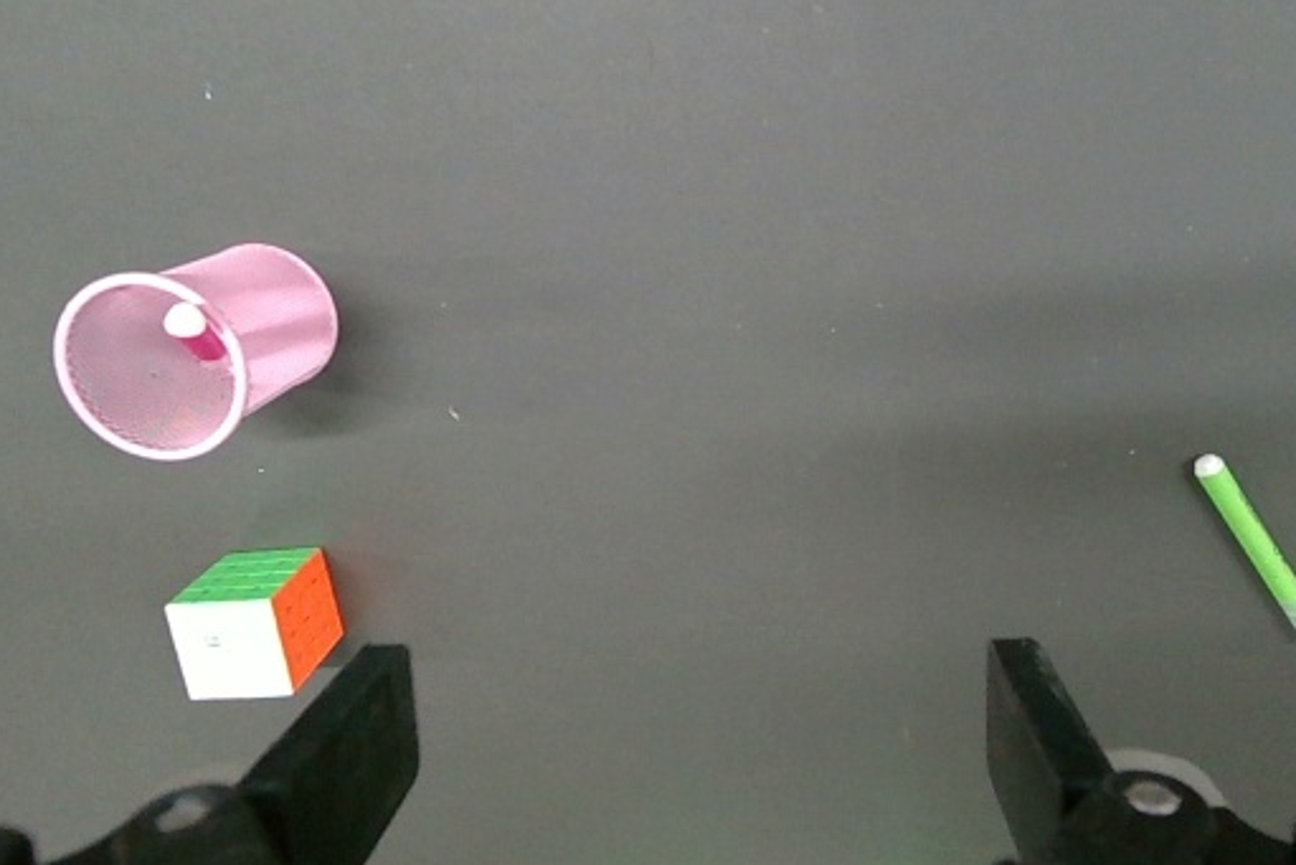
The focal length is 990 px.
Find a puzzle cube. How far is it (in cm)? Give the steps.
Position in the image: (254, 625)
Edge pixels: (237, 554), (273, 697)
Size in the image = √((273 - 237)² + (697 - 554)²) = 147 px
Physical size ≈ 8.6 cm
Distance = focal length × physical size / size in the image = 990 × 8.6 / 147 = 57.9 cm
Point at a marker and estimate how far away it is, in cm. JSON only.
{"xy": [1211, 473], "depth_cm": 51.9}
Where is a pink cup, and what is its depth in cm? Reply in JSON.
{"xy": [176, 353], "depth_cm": 51.0}
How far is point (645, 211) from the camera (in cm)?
51.2
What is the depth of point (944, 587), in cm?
55.9
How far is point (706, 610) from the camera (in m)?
0.57
